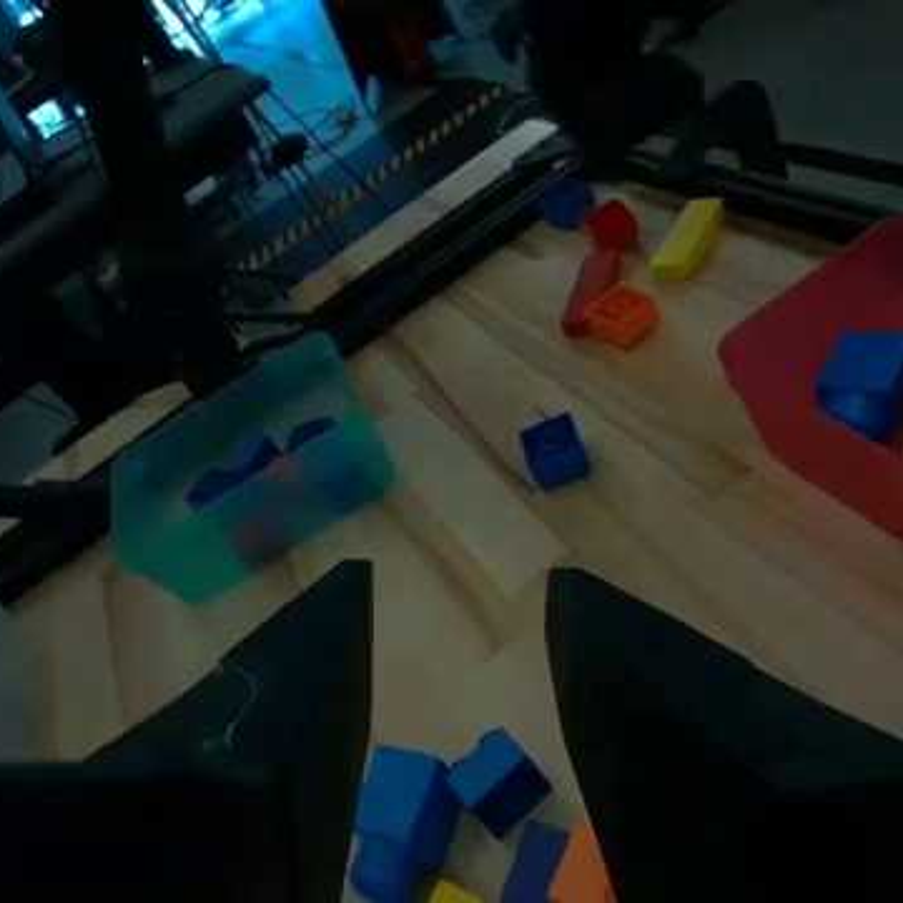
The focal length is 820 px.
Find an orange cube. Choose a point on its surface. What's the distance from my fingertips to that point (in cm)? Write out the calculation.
Where the fingertips would meet: pixel (469, 594), depth: about 10.9 cm
Orange cube: pixel (620, 314), depth: about 51.2 cm
Ahead = object depth - fingertip depth = 51.2 - 10.9 = 40.3 cm
Right of the fingertips: about 13.5 cm
Down from the fingertips: about -10.7 cm
Distance = sqrt(ahead^2 + right^2 + down^2) = sqrt(40.3^2 + 13.5^2 + (-10.7)^2) = 43.8 cm
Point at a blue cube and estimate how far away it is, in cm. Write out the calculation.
Pixel: (553, 450)
Edge pixels: (542, 422), (566, 483)
Size in pixels = sqrt((566 - 542)^2 + (483 - 422)^2) = 66 px
Real size: about 3.7 cm
Depth = focal length * real size / size in pixels = 820 * 3.7 / 66 = 46.0 cm
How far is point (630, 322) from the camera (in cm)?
50.7
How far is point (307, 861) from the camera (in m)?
0.066
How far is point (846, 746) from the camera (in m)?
0.060
